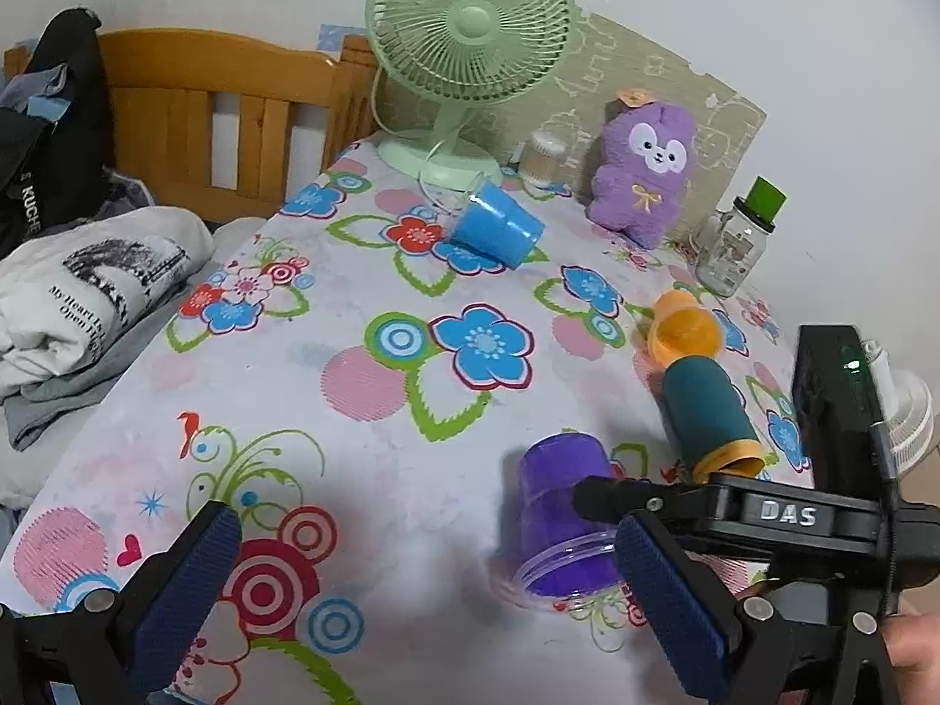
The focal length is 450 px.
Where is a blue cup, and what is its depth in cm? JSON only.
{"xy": [496, 227], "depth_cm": 39.9}
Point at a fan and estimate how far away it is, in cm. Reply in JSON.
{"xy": [471, 15], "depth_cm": 33.4}
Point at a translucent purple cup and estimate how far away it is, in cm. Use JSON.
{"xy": [565, 548], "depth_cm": 17.8}
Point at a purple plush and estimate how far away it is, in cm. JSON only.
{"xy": [639, 187], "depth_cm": 52.9}
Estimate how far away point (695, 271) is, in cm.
57.0
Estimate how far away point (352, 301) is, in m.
0.342
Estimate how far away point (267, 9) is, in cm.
50.7
